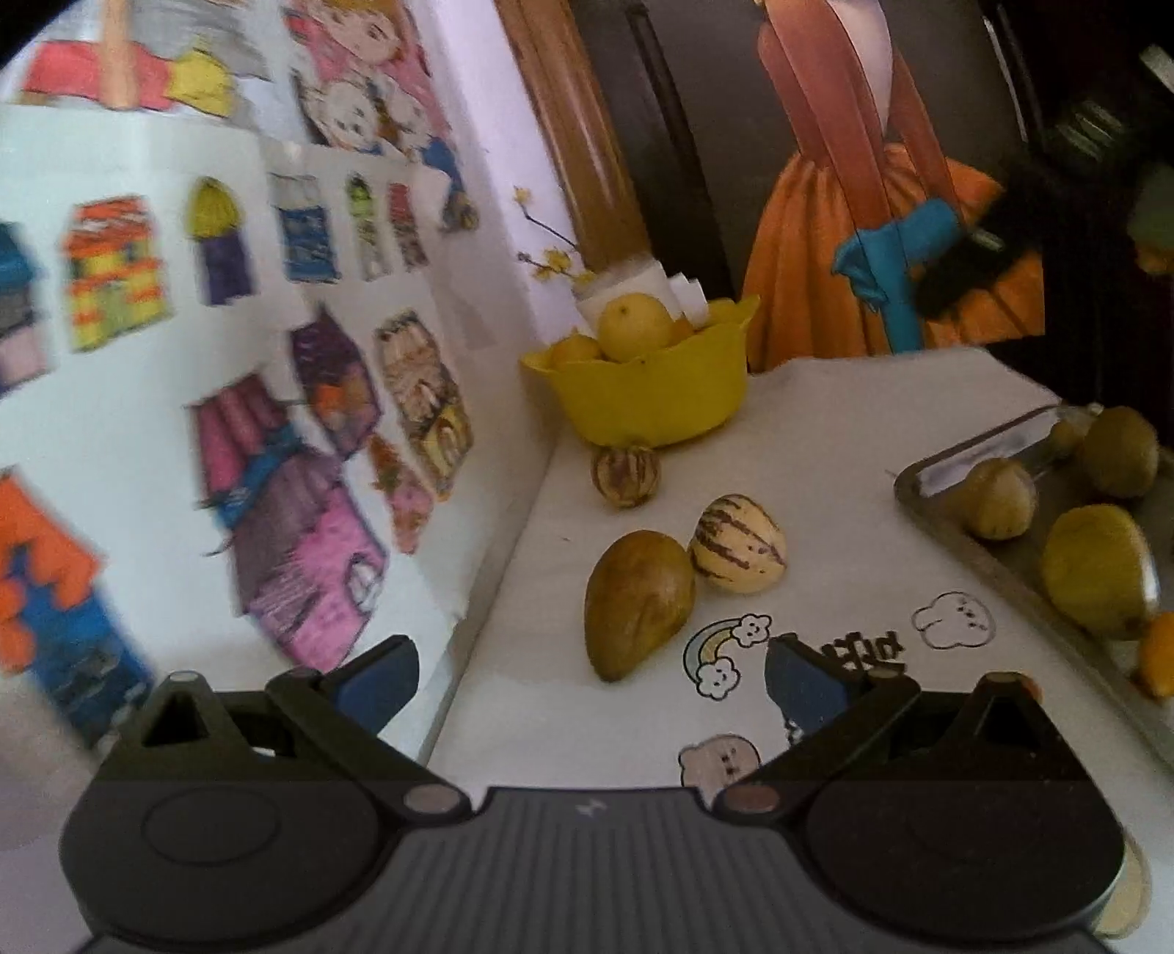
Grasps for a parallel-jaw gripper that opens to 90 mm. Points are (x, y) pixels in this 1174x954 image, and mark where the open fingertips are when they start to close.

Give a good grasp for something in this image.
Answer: [[565, 652], [710, 572]]

